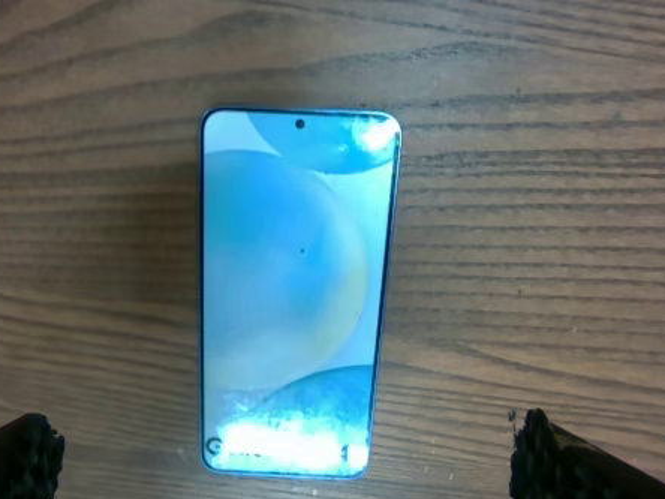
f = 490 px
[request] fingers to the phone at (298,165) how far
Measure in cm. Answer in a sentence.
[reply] The straight-line distance between the gripper tips and the phone at (298,165) is 11.3 centimeters.
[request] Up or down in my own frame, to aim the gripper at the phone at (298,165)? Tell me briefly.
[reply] Shift up.
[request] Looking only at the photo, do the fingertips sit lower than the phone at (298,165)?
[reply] Yes.
